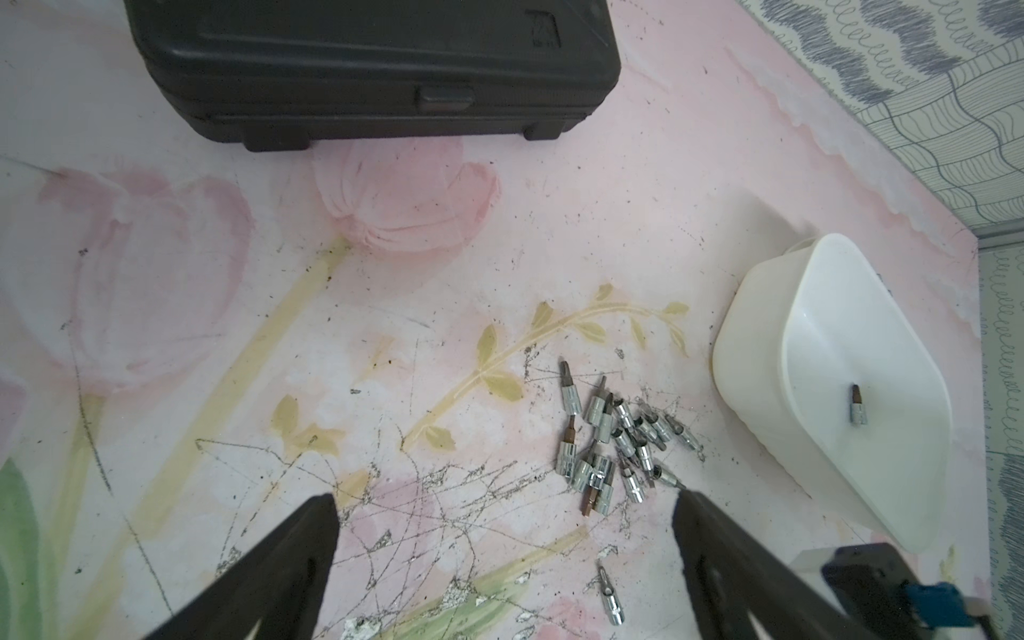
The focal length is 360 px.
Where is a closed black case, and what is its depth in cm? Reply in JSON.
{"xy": [359, 66], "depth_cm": 15.4}
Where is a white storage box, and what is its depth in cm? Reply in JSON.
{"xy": [742, 359], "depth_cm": 27.6}
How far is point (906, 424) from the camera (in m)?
0.354
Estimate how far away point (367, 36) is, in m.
0.154
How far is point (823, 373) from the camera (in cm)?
36.8
